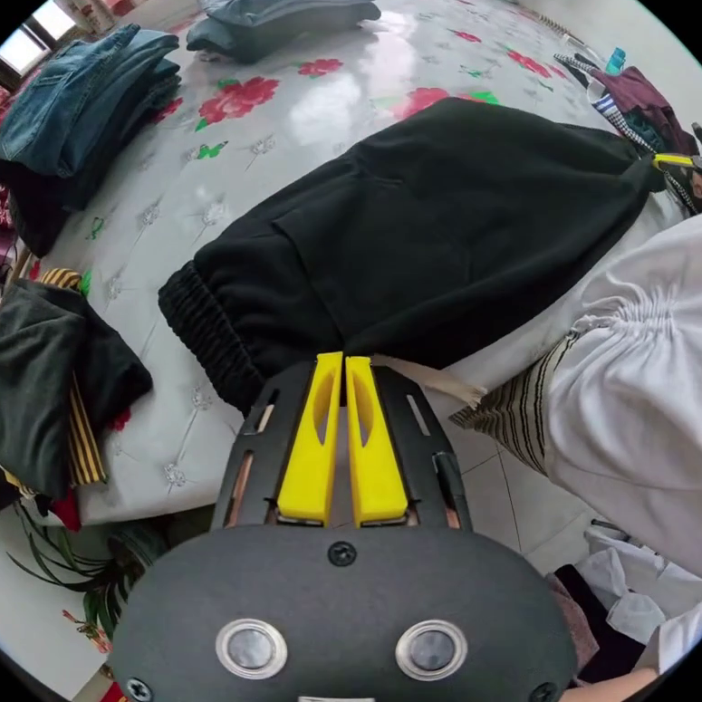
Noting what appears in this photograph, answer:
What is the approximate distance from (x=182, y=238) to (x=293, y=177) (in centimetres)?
15.8

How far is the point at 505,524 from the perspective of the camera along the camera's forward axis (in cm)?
94.5

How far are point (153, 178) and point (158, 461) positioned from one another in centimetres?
40.9

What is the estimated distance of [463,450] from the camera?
972mm

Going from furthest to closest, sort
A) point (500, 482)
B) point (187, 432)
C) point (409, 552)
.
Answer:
point (500, 482) > point (187, 432) > point (409, 552)

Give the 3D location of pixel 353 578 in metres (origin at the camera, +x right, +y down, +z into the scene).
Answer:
(0.001, 0.047, 0.040)

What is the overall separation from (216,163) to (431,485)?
0.415 meters

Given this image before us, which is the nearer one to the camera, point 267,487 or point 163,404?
point 267,487

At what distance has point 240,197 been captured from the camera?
26.2 cm

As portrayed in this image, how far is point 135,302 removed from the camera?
0.260 meters

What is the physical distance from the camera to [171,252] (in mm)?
261

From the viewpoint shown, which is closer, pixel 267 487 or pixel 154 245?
pixel 267 487

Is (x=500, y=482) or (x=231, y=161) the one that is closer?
(x=231, y=161)

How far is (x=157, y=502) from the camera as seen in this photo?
25.1 centimetres

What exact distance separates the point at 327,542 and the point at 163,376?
0.301 m

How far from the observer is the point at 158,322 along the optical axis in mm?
259

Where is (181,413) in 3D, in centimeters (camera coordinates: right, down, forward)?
(-19.4, 7.1, 24.9)

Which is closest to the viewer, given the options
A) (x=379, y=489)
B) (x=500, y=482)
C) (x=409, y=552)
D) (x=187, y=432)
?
(x=409, y=552)

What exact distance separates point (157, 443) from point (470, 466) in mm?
1121

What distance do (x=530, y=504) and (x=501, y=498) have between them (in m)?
0.208

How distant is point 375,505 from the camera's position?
0.199 feet

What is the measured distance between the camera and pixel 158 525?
0.643 metres

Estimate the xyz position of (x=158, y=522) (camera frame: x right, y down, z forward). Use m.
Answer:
(-0.716, 0.632, 0.647)
